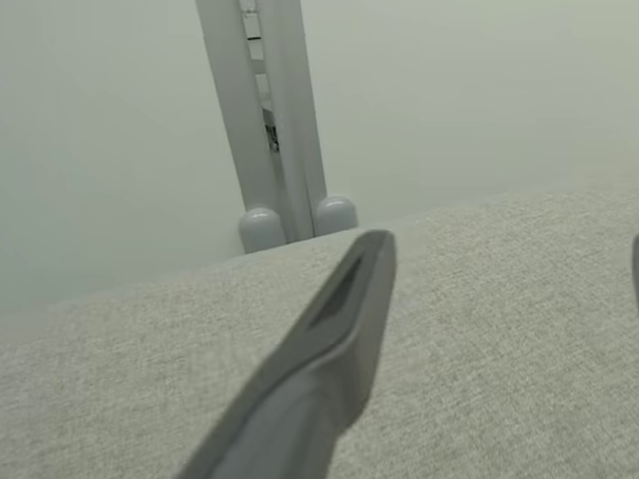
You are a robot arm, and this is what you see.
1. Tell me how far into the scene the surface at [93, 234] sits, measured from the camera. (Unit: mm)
586mm
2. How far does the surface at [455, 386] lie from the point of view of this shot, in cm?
19.2cm
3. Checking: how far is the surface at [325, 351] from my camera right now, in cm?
8.0cm
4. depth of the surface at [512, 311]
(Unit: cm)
22.1cm
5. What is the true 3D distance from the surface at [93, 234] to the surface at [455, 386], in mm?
460mm
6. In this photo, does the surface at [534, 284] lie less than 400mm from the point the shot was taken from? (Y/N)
Y
